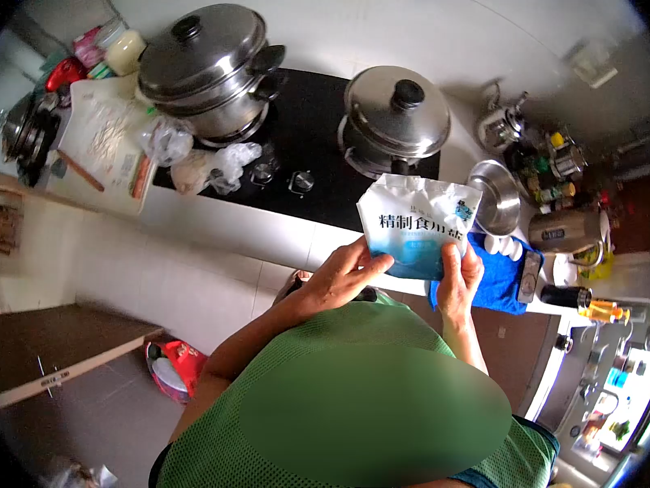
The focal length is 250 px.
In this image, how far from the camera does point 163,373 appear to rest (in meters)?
0.937

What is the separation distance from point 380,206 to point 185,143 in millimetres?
493

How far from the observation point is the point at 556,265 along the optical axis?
0.550 meters

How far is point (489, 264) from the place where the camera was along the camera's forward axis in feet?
1.861

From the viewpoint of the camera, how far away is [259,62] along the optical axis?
322 mm

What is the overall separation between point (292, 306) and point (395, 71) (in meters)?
0.454

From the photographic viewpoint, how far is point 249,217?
21.85 inches

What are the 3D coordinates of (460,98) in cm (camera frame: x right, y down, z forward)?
(38.8, -41.1, 54.9)

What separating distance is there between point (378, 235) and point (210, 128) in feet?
1.466

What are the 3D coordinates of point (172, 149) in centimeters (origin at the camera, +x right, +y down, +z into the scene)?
(-35.1, -21.3, 46.7)

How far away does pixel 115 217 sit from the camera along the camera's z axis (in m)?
0.560

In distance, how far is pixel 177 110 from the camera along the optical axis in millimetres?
378

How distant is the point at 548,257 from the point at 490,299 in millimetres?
278

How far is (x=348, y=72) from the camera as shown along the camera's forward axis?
57.7cm

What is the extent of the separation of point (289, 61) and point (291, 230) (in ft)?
1.656

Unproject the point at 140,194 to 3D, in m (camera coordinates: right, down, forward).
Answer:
(-0.495, -0.128, 0.528)

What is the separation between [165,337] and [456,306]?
4.794 ft

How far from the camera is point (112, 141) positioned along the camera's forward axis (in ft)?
1.739
